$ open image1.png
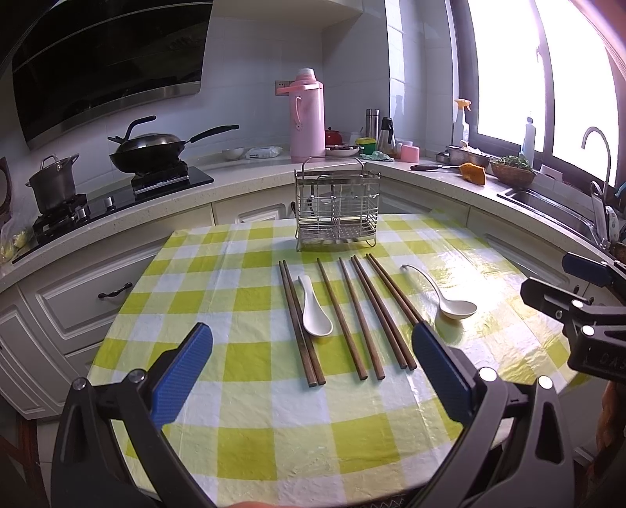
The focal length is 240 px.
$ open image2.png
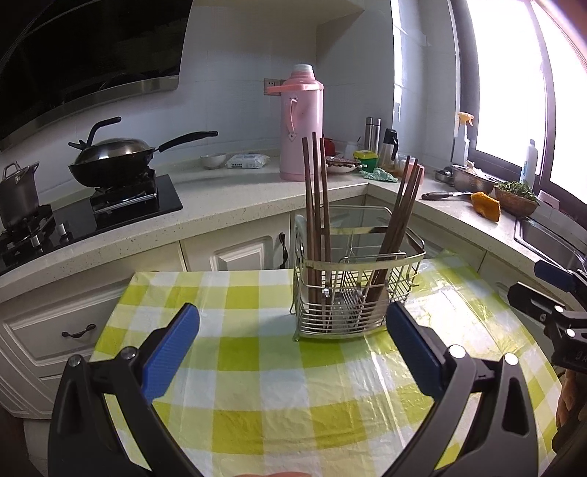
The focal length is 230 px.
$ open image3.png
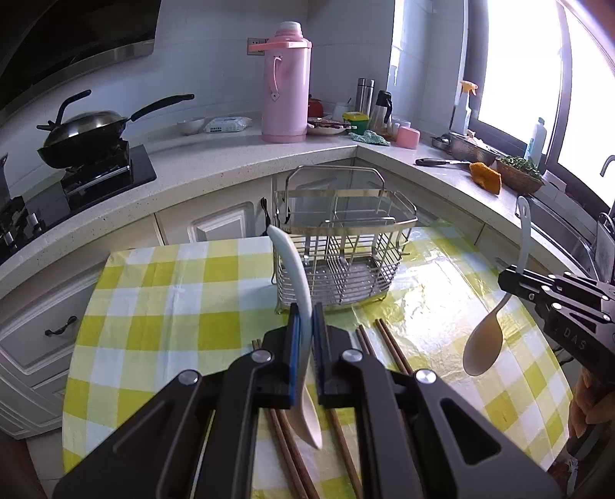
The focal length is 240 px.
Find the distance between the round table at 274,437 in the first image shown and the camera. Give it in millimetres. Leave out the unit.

181

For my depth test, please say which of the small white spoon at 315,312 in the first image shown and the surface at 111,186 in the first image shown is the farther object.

surface at 111,186 in the first image shown

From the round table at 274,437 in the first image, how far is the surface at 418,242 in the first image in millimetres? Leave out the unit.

472

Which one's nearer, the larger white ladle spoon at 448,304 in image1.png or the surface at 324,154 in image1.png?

larger white ladle spoon at 448,304 in image1.png

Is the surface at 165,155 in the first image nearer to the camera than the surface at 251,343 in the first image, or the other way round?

surface at 251,343 in the first image

